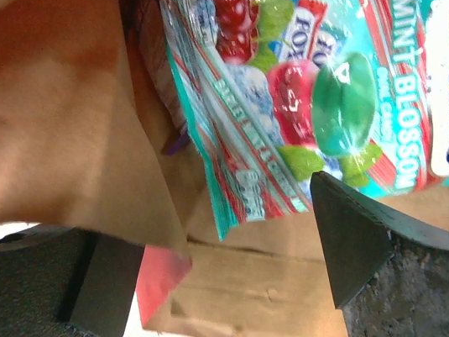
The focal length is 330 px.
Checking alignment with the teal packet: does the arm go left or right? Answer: right
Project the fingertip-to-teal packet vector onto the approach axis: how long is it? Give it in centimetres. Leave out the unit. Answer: 3.8
